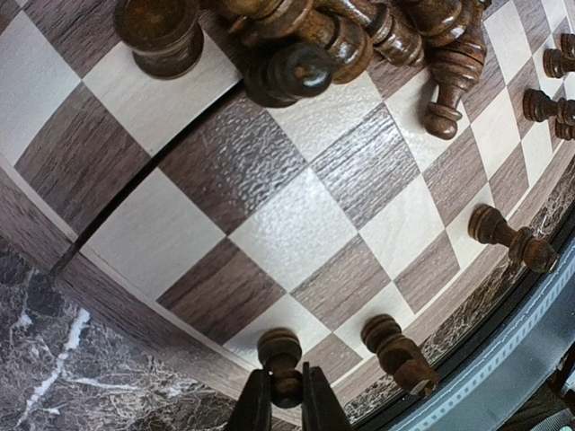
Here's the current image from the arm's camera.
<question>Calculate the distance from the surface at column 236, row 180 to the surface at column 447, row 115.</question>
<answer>0.066 m</answer>
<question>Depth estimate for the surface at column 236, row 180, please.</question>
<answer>0.081 m</answer>
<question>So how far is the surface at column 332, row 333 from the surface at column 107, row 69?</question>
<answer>0.115 m</answer>
